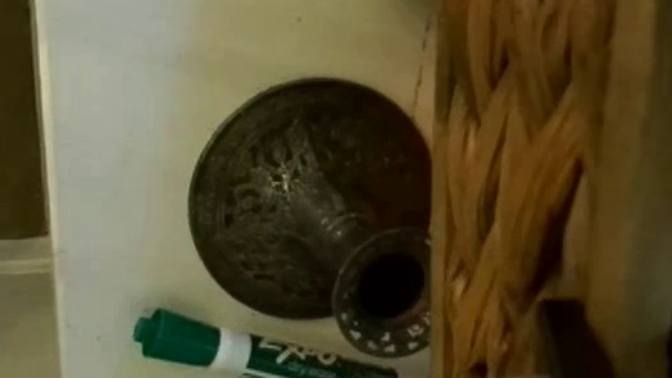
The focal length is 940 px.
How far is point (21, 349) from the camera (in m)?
1.092
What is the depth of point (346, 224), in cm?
31.2
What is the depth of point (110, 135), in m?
0.313
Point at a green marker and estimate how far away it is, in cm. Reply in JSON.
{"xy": [271, 359], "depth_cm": 35.0}
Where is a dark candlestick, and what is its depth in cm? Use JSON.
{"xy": [308, 197], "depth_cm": 32.3}
